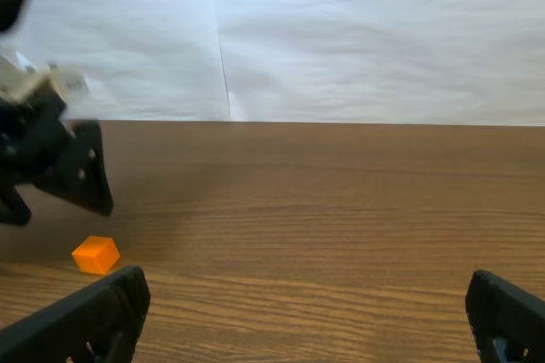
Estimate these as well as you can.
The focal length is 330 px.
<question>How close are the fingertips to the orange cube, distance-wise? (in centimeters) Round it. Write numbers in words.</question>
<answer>thirty centimetres</answer>
